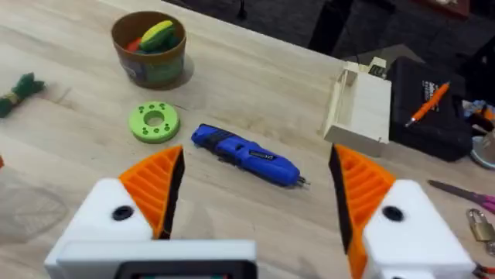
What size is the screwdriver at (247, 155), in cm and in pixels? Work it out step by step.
True span ≈ 22.1 cm
Edge pixels: (194, 132), (305, 181)
Apparent span = sqrt((305 - 194)^2 + (181 - 132)^2) = 121 px
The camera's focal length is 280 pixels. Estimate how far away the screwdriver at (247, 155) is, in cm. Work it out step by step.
Distance from the camera = focal length * true span / apparent span = 280 * 22.1 / 121 = 51.1 cm
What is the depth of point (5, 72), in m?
0.566
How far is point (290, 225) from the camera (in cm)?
47.3
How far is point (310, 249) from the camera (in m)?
0.456
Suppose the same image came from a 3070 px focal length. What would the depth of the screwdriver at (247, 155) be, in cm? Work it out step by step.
Distance from the camera = focal length * true span / apparent span = 3070 * 22.1 / 121 = 560.7 cm
